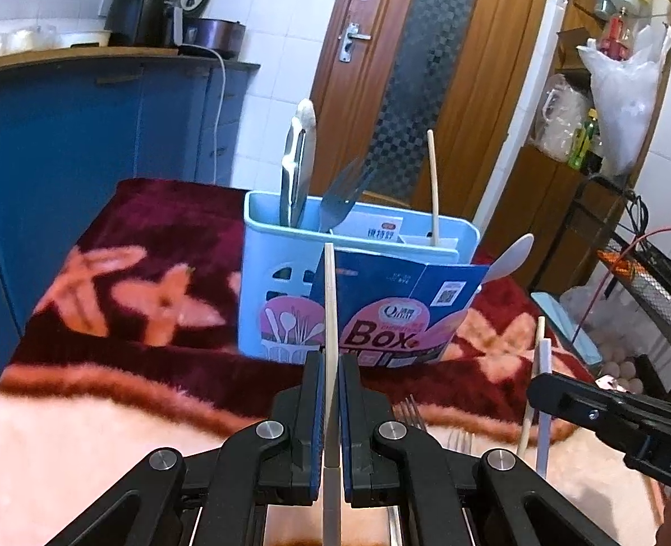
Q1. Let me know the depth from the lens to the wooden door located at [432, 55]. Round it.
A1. 119cm

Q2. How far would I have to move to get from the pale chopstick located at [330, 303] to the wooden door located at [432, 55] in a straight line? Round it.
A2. 144cm

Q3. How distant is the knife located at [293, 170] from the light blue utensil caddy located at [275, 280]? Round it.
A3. 8cm

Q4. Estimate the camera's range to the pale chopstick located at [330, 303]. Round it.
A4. 15cm

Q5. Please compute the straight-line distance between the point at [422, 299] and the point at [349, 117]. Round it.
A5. 132cm

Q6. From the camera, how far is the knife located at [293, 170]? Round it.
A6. 24cm

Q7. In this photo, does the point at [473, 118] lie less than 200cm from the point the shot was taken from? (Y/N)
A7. Y

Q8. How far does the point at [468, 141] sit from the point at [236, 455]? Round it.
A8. 155cm

